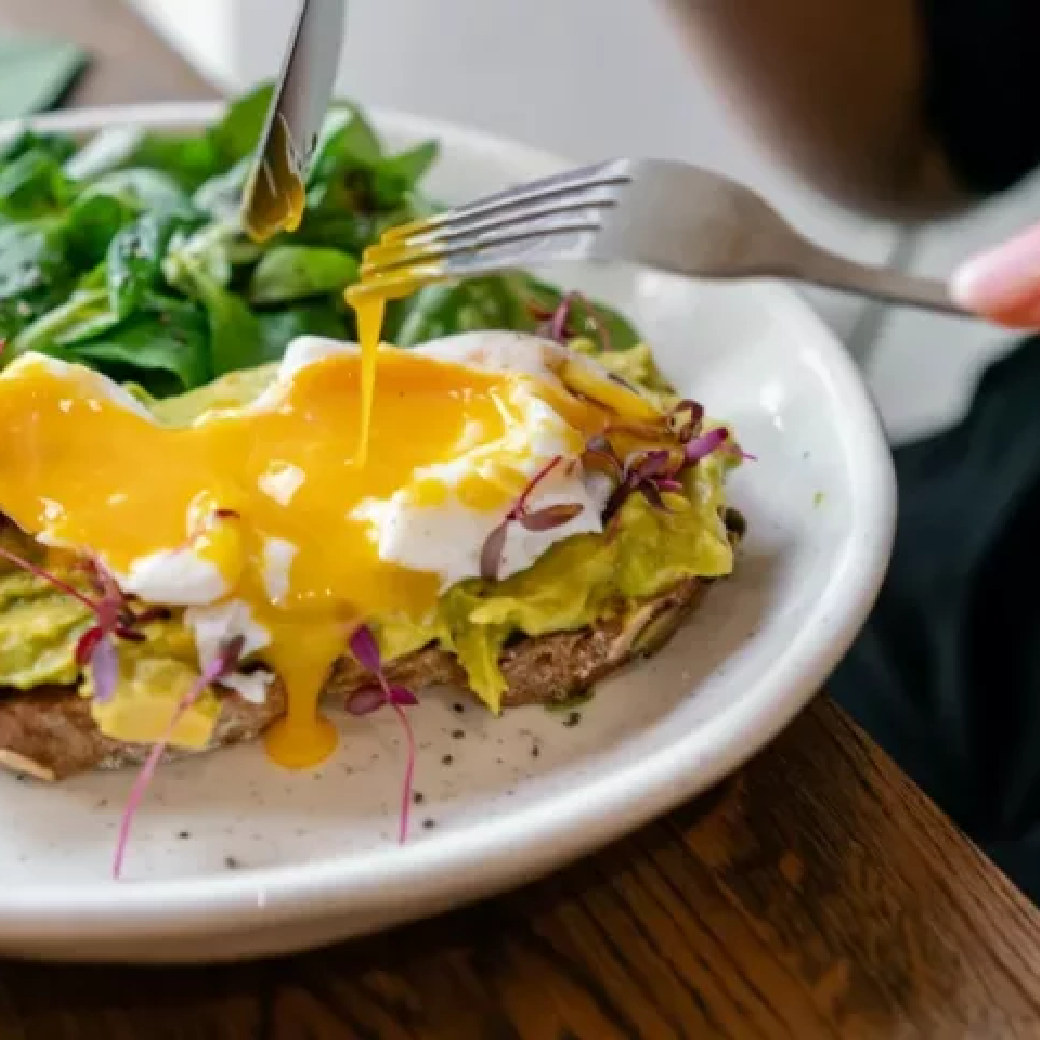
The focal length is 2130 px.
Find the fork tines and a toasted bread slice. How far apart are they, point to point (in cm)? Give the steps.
Fork tines: at (505, 219), depth ≈ 34.2 cm
Toasted bread slice: at (81, 744), depth ≈ 33.3 cm
Difference across the image ≈ 10.6 cm
Depth difference = 34.2 − 33.3 = 0.9 cm
Straight-line distance = √(difference across the image² + depth difference²) = √(10.6² + 0.9²) = 10.6 cm
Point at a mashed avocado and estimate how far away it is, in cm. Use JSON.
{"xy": [165, 666], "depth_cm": 33.0}
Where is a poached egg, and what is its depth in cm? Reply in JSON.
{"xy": [295, 488], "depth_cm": 34.0}
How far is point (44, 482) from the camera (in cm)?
33.9
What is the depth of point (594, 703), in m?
0.350
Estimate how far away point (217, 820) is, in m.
0.327
